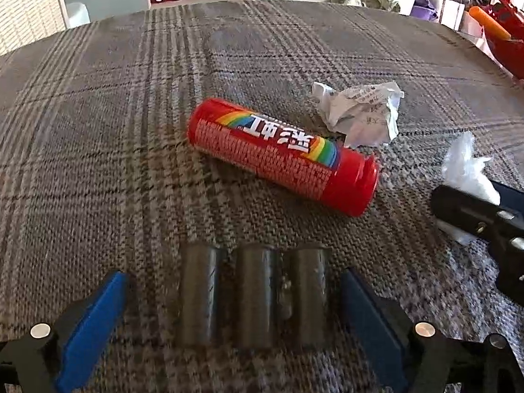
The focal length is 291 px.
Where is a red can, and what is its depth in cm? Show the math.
Location: (281, 152)
Opposite edges: (270, 181), (295, 127)
Size in pixels = √((295 − 270)² + (181 − 127)²) = 60 px
Real size ≈ 2.7 cm
Distance from the camera = focal length × real size / size in pixels = 291 × 2.7 / 60 = 13.1 cm
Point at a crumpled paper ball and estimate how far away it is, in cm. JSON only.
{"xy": [362, 112], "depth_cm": 14.0}
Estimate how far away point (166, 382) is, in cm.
9.0
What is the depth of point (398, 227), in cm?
13.1
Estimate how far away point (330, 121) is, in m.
0.15
